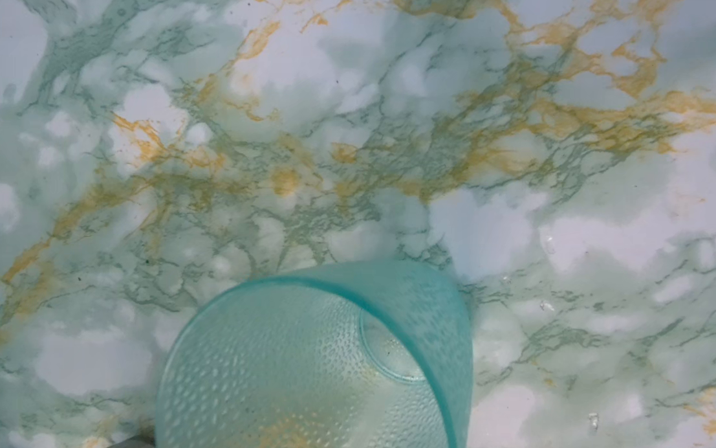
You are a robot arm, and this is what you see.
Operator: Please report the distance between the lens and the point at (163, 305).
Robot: 26.5cm.
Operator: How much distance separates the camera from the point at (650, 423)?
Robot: 17.3cm.
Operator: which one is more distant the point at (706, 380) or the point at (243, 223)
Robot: The point at (243, 223).
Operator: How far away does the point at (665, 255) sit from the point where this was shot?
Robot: 16.9cm.
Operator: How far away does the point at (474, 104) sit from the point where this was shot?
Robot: 19.7cm.
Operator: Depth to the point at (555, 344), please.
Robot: 18.7cm.
